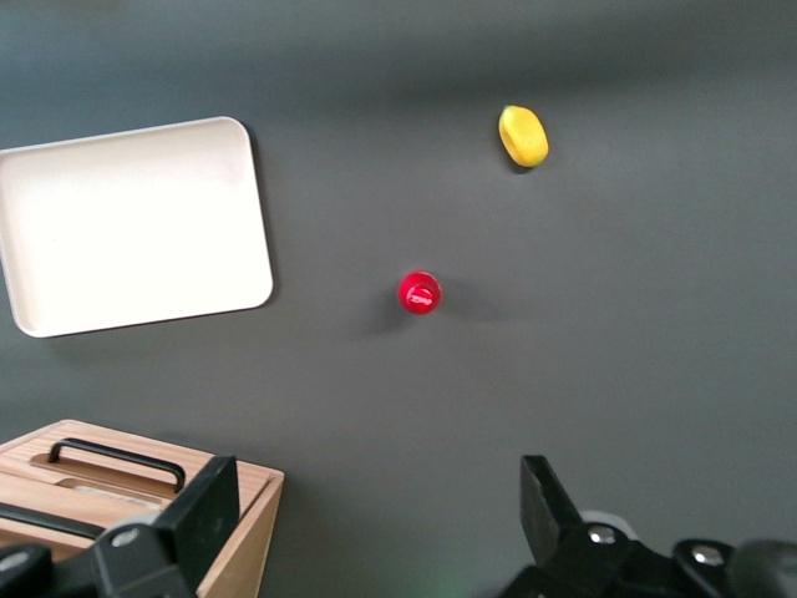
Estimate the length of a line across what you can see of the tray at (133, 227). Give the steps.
Real size ~ 26.5 cm
Opposite edges: (115, 134), (144, 321)
Apparent size = sqrt((144 - 115)**2 + (321 - 134)**2) = 189 px
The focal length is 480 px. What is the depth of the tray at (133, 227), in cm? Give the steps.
Depth = focal length * real size / apparent size = 480 * 26.5 / 189 = 67.3 cm
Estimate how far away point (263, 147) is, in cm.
66.7
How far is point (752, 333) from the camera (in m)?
0.688
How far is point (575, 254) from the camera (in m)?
0.679
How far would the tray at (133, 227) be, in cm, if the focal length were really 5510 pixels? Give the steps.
Depth = focal length * real size / apparent size = 5510 * 26.5 / 189 = 772.6 cm
